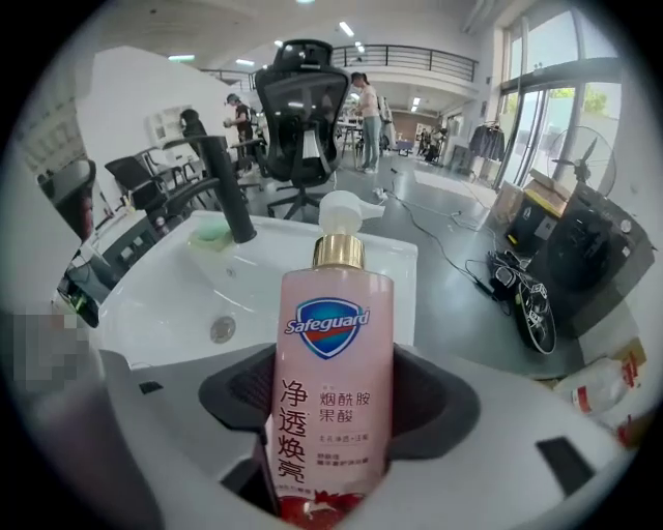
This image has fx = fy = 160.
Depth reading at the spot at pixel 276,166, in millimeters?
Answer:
892 mm
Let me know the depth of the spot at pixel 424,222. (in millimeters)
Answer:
1173 mm
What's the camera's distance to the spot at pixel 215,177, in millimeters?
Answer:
192 mm
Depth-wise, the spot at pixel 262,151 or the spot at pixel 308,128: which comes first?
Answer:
the spot at pixel 308,128
